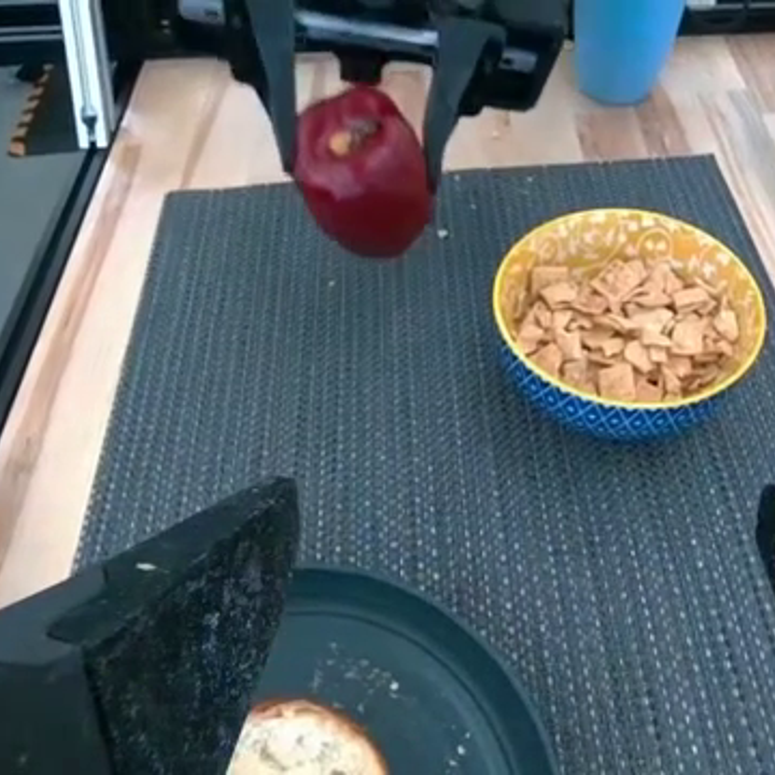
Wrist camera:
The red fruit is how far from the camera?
29.8 cm, roughly.
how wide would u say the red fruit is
About 5.5 cm.
